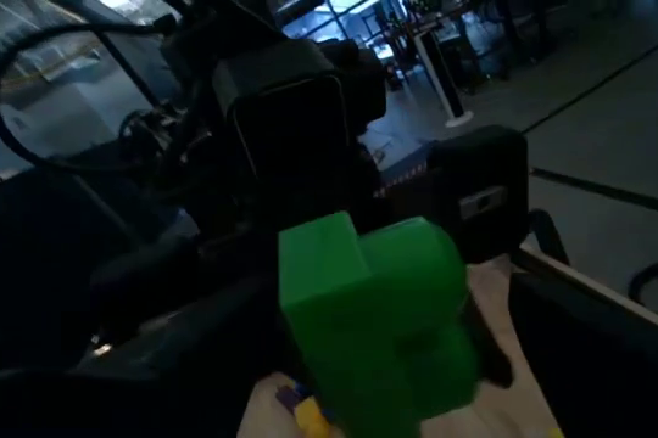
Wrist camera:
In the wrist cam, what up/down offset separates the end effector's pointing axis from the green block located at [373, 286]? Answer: 0.6 inches up.
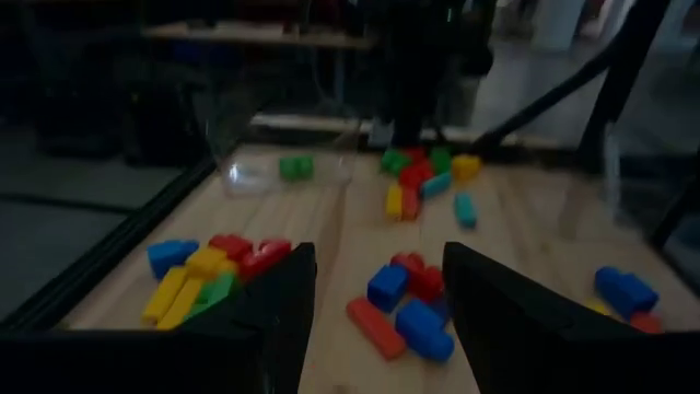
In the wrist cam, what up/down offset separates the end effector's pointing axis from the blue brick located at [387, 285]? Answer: 6.6 inches down.
